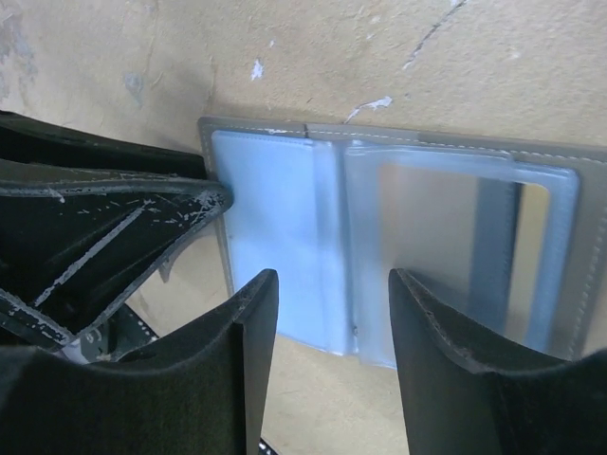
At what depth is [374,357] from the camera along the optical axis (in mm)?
180

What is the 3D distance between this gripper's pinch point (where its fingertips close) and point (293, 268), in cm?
3.7

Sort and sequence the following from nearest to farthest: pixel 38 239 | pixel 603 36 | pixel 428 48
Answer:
1. pixel 603 36
2. pixel 428 48
3. pixel 38 239

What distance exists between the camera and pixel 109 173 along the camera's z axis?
0.493ft

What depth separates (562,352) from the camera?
128 mm

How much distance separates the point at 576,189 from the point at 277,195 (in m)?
0.107

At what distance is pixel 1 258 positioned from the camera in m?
0.141

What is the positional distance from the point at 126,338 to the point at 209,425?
30.2 cm

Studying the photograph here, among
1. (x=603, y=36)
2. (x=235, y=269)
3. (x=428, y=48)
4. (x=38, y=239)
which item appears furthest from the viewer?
(x=235, y=269)

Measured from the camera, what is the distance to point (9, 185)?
4.93 inches

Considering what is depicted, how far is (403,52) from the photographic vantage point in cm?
12.4

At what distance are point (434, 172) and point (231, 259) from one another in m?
0.115

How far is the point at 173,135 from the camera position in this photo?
20.9cm

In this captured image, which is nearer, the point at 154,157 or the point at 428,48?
the point at 428,48

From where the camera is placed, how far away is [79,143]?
0.539 feet

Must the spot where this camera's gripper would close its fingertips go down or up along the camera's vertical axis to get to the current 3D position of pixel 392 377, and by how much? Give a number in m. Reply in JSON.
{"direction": "down", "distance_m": 0.050}

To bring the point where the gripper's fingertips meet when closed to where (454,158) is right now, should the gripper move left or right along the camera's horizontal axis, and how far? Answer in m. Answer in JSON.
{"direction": "right", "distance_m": 0.036}

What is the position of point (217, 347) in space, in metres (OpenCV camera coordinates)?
(-0.016, 0.023, 0.080)

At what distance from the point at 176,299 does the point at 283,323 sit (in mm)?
102

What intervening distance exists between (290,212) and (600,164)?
109mm

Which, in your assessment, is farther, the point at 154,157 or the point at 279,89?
the point at 154,157

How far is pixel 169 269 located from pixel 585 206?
22.8cm

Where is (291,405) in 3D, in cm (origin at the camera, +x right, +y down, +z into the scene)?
(-0.7, 10.4, 24.1)

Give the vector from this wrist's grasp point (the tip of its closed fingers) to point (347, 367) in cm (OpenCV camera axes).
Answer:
(1.1, 5.0, 4.9)

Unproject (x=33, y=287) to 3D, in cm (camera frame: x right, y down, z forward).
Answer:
(-9.1, 2.0, 14.6)

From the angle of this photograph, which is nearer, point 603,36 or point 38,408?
point 38,408

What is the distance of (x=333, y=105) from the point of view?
0.481ft
